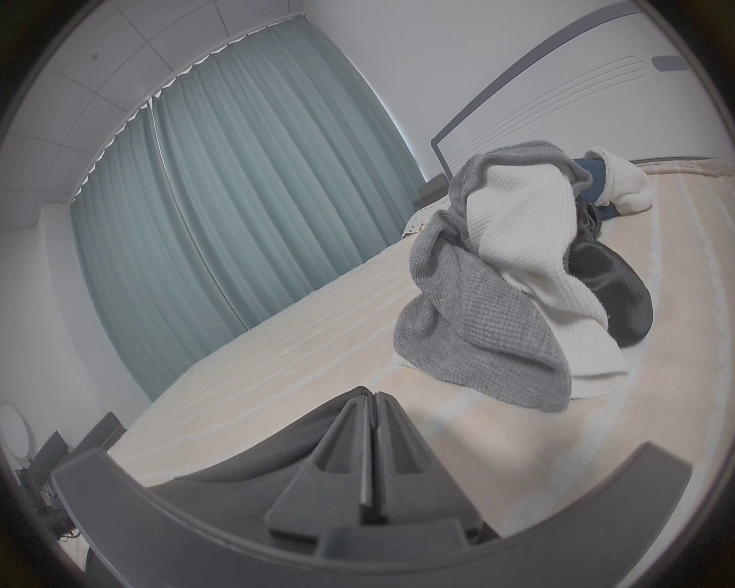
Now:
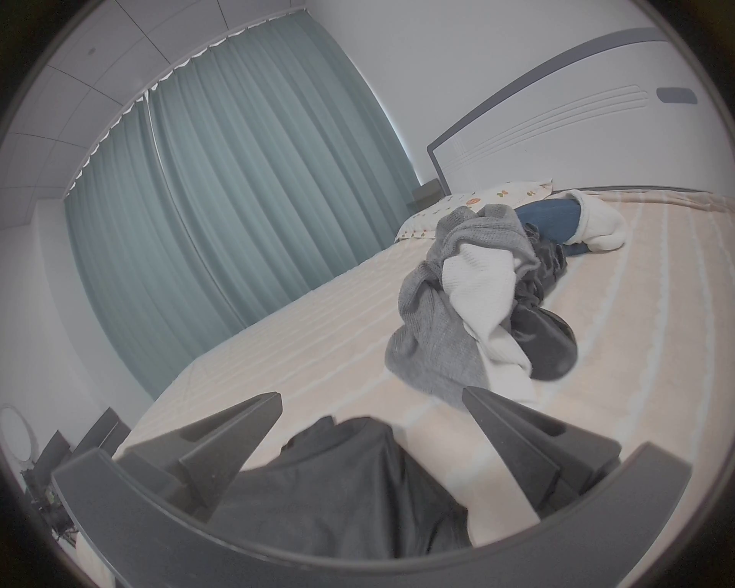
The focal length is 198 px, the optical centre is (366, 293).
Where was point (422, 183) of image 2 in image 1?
[427, 179]
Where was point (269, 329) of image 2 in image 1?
[268, 329]
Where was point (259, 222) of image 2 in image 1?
[262, 223]
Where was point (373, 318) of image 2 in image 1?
[379, 304]
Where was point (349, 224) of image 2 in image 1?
[354, 223]
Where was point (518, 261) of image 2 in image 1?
[568, 178]
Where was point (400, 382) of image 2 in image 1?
[417, 372]
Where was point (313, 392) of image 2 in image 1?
[302, 390]
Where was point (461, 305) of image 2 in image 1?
[501, 243]
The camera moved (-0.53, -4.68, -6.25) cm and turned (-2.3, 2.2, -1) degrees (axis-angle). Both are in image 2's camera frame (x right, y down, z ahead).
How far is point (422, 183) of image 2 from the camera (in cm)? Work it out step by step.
In image 1: (427, 179)
Lens distortion: too large to triangulate
Depth ≈ 135.9 cm
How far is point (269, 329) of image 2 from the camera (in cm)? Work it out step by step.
In image 1: (268, 329)
Lens distortion: too large to triangulate
Depth ≈ 76.9 cm
